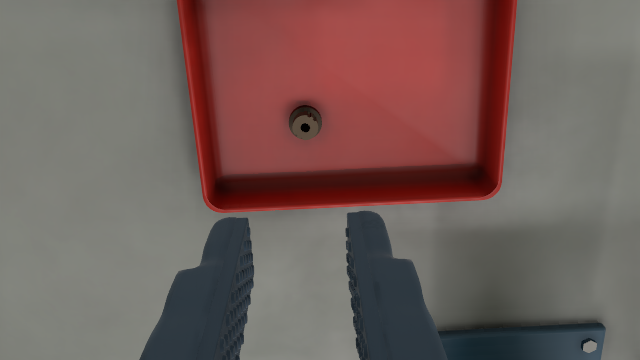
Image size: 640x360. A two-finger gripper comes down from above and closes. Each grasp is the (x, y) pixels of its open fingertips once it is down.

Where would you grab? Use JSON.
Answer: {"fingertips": [[269, 118], [340, 121]]}

